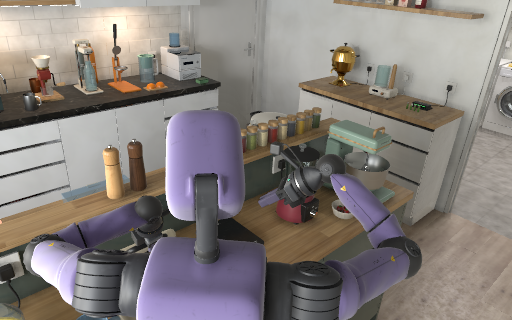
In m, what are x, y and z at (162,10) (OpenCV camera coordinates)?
(-0.824, -1.317, 3.432)

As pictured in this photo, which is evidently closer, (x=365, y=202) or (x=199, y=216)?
(x=199, y=216)

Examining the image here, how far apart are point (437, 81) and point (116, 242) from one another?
9.057 feet

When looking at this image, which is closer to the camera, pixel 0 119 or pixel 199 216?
pixel 199 216

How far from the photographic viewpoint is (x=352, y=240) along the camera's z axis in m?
1.610

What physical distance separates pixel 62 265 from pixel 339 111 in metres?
2.896

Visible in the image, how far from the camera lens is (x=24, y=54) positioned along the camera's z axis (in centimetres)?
283.9

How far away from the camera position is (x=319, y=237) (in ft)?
4.890

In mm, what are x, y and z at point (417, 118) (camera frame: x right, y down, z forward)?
(1156, -297, 2789)

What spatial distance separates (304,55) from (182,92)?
1.482 metres

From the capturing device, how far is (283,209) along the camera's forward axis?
5.129 feet

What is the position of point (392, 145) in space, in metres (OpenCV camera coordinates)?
(1.051, -0.112, 2.999)

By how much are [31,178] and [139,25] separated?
155.1cm

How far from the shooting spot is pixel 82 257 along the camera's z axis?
59.9 cm

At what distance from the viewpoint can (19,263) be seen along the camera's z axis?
3.611 ft

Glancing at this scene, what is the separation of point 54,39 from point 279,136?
2163mm

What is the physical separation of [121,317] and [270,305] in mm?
662

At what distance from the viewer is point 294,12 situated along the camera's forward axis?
3.963 meters

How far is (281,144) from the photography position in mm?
857

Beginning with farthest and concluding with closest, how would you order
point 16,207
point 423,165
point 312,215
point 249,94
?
point 249,94 → point 423,165 → point 16,207 → point 312,215

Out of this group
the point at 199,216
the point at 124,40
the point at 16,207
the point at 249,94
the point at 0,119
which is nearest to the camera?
the point at 199,216

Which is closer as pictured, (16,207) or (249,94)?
(16,207)

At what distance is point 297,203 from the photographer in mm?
880
